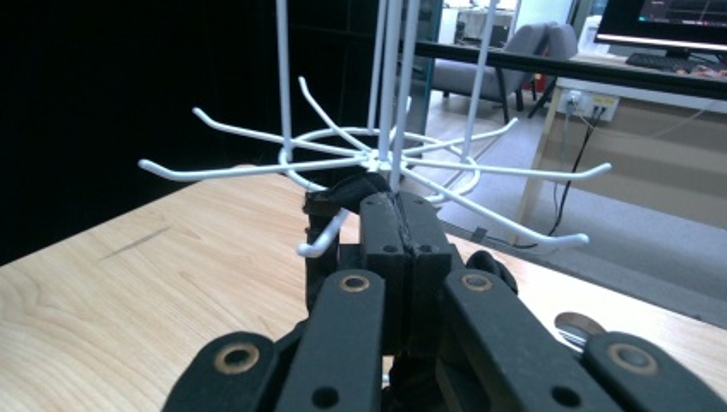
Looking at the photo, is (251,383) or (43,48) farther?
(43,48)

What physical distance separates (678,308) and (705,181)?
47.5cm

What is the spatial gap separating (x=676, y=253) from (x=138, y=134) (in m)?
2.10

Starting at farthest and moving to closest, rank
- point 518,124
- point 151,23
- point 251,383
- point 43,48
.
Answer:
point 518,124 → point 151,23 → point 43,48 → point 251,383

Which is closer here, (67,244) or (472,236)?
(67,244)

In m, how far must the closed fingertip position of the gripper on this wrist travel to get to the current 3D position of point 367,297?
0.05

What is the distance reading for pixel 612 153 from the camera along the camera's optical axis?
1.23 m

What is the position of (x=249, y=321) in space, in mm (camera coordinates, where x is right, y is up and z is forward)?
(-107, -110, 351)

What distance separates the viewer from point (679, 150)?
1.13m

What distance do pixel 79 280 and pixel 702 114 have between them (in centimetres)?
147.9

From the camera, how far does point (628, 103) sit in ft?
3.75

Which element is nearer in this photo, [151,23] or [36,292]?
[36,292]

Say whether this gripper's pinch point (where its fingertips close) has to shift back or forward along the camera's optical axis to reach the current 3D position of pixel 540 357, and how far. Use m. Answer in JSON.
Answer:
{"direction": "back", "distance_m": 0.059}

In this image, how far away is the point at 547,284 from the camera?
418 mm

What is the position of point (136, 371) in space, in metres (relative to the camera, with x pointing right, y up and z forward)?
(-0.185, -0.135, 0.302)

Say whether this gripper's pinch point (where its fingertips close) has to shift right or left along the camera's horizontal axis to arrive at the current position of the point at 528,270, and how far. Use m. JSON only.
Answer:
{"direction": "right", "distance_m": 0.187}

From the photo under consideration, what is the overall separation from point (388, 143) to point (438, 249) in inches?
4.46

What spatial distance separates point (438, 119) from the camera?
3054mm

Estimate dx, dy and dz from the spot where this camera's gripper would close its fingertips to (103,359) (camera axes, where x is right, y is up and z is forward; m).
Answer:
(-0.225, -0.122, 0.197)

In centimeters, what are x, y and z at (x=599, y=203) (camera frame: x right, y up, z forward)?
(122.9, 1.1, 192.5)

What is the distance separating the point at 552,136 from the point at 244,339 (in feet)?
4.76

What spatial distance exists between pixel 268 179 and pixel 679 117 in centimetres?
121.2

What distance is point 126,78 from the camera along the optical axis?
101.1cm

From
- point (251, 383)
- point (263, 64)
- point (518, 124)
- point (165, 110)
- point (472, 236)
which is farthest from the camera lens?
point (518, 124)

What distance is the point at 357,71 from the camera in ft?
4.30

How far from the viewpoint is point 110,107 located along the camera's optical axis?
3.280ft

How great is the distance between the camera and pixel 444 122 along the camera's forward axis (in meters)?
2.98
